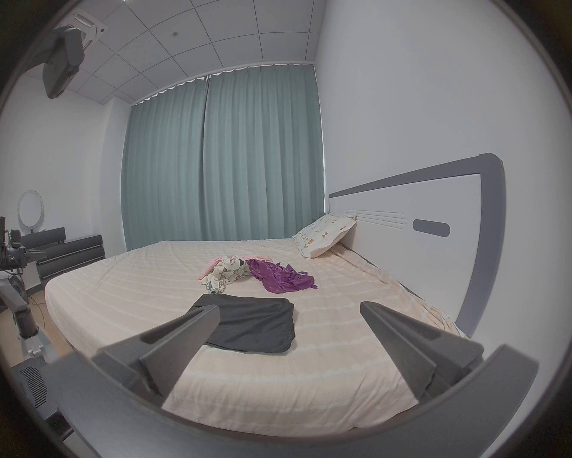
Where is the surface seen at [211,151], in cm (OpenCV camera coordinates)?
(-98.3, -103.0, 180.1)

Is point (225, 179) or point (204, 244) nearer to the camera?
point (204, 244)

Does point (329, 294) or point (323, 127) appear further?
point (323, 127)

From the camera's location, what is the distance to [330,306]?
1.583 ft

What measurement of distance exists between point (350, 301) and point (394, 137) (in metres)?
0.68

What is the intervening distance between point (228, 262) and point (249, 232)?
1.33 m

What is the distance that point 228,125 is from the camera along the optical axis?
1.75 m

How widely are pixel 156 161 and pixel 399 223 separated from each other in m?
2.90

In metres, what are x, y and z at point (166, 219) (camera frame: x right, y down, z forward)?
(-1.748, -0.141, 1.928)

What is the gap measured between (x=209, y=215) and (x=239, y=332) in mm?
1866

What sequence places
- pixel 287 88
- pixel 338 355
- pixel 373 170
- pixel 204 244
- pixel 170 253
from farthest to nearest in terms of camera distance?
pixel 287 88 > pixel 204 244 > pixel 170 253 > pixel 373 170 > pixel 338 355

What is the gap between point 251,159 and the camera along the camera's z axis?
1827 mm

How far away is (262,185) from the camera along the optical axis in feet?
6.15

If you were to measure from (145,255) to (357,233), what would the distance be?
1.70m

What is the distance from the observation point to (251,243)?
57.81 inches

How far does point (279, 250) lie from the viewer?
1208 mm

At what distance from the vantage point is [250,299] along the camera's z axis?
0.49 meters

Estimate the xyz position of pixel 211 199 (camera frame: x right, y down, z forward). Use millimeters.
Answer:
(-968, -396, 1892)

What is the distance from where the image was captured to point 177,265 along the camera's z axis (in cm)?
86.8

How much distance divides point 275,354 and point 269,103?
2.44m

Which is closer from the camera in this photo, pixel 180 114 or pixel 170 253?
pixel 170 253

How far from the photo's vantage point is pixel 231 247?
1.32 meters

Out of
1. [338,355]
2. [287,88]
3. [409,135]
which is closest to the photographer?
[338,355]
